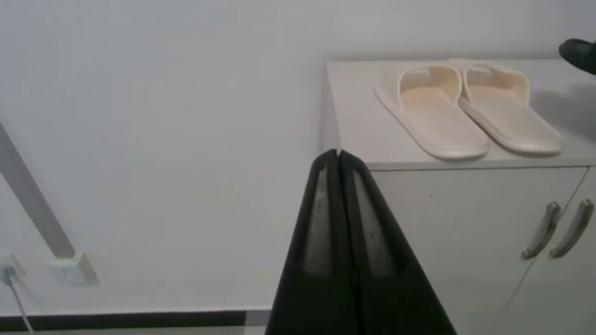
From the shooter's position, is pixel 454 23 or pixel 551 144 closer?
pixel 551 144

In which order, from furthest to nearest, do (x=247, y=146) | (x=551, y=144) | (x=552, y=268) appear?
(x=247, y=146), (x=552, y=268), (x=551, y=144)

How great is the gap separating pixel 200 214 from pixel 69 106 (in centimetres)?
26.7

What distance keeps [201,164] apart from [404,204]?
14.82 inches

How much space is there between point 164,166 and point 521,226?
51.2 cm

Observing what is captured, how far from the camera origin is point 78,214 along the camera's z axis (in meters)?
0.66

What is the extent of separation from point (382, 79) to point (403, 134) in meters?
0.10

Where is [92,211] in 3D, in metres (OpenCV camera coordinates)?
(-0.367, 0.080, 0.662)

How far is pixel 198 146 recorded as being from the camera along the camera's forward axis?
590 millimetres

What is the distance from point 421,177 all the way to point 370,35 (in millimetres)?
264

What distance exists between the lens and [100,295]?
80.5 cm

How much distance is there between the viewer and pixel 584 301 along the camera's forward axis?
1.507 feet

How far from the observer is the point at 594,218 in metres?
0.37

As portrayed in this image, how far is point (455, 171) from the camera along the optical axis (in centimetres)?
32.0

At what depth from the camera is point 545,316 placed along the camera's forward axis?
480 millimetres

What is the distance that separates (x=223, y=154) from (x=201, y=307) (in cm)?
43.1

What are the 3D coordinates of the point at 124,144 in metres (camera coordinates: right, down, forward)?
(-0.272, -0.036, 0.583)

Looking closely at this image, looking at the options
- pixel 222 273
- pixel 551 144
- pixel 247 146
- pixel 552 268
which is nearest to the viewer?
pixel 551 144

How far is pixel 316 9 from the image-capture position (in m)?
0.48

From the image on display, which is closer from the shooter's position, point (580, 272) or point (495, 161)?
point (495, 161)

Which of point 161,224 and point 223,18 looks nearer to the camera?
point 223,18

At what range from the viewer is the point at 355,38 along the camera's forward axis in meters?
0.51

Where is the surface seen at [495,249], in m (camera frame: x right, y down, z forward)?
(0.213, 0.088, 0.388)
